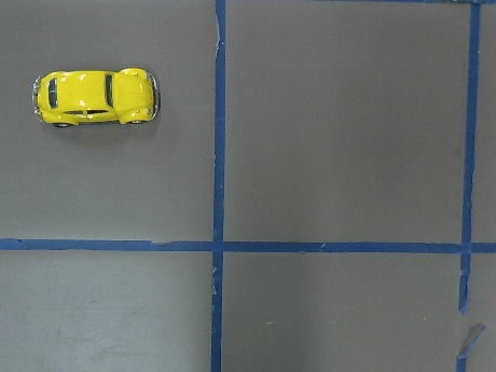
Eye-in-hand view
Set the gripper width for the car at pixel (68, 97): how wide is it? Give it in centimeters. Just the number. 4.6
